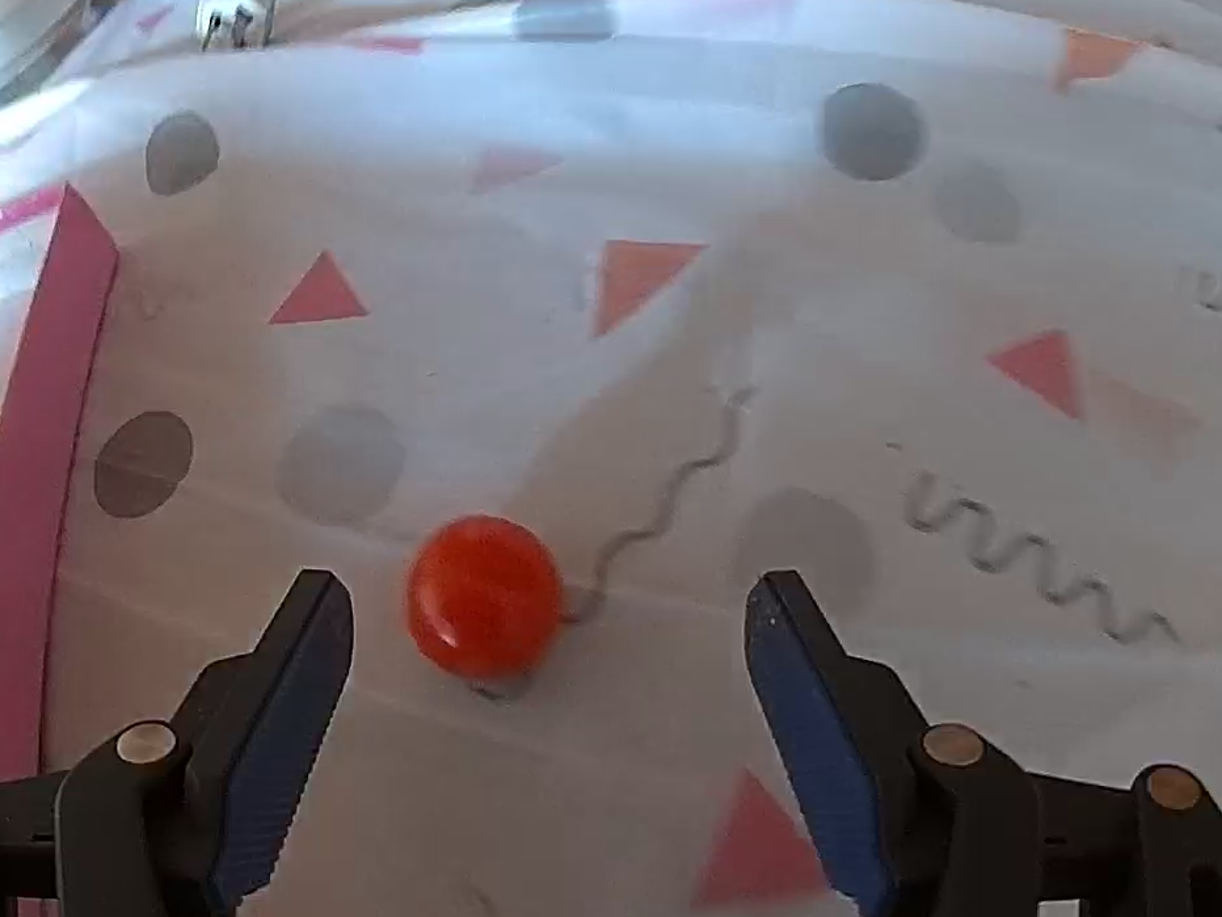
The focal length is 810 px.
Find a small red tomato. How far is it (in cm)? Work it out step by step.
Location: (487, 598)
Endpoints: (447, 673), (521, 526)
Size in the image = √((521 − 447)² + (673 − 526)²) = 165 px
Real size ≈ 3.0 cm
Depth = focal length × real size ÷ size in the image = 810 × 3.0 ÷ 165 = 14.7 cm
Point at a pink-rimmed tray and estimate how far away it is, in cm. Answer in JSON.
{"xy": [28, 478], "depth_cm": 16.4}
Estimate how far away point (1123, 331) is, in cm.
16.8
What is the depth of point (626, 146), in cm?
22.4
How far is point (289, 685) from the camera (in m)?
0.089
